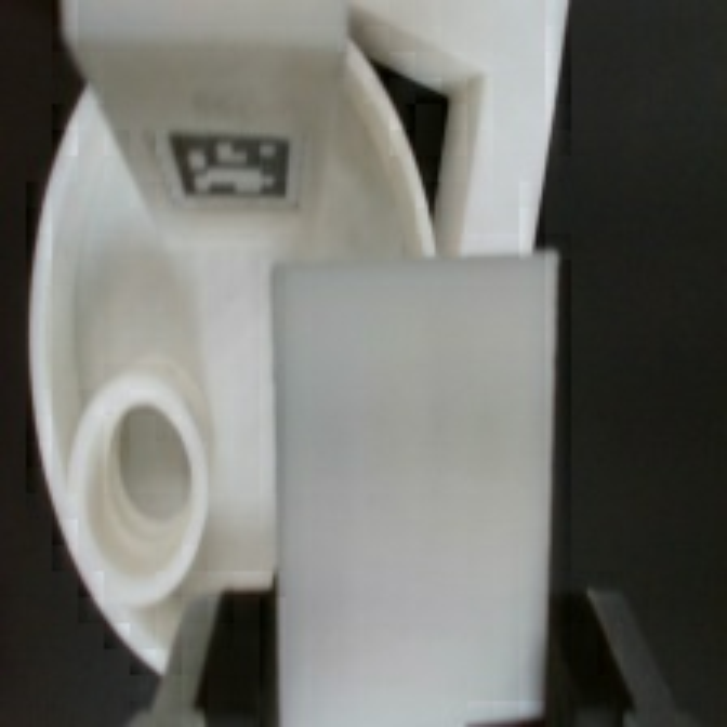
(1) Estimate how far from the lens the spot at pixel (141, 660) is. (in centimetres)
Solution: 16.0 centimetres
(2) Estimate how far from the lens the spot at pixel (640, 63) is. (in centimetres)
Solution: 17.3 centimetres
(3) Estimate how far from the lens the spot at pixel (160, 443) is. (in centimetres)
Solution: 15.0 centimetres
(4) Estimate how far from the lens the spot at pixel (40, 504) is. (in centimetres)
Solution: 15.1 centimetres
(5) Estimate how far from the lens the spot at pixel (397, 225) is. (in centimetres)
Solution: 15.4 centimetres
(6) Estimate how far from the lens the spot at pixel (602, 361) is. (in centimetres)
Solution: 18.0 centimetres
